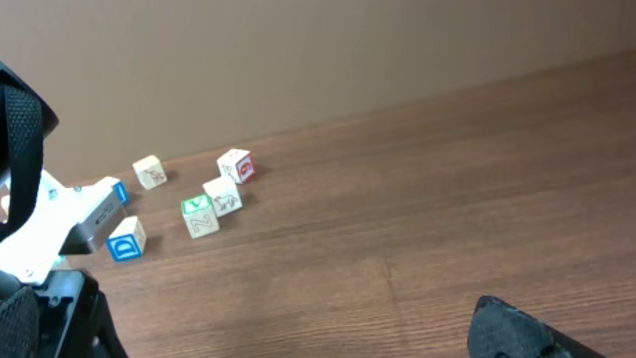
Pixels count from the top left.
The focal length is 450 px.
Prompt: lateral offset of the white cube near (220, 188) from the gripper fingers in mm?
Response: Left: 38mm

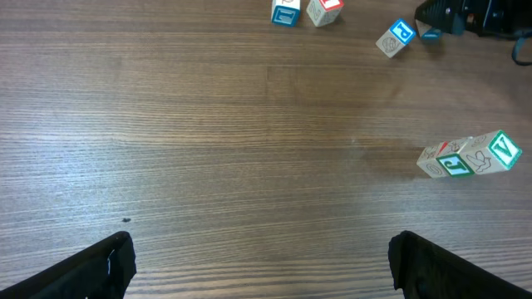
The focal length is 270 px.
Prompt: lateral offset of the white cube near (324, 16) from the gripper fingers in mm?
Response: Right: 73mm

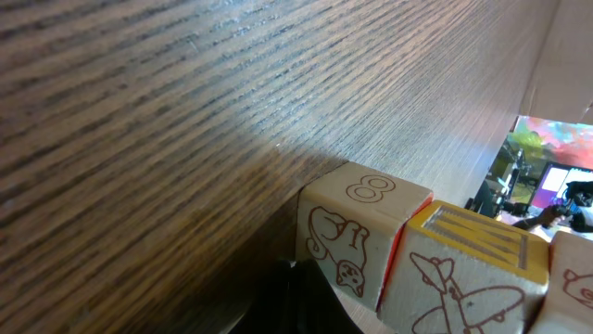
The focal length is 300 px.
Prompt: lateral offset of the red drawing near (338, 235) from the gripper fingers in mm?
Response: Right: 13mm

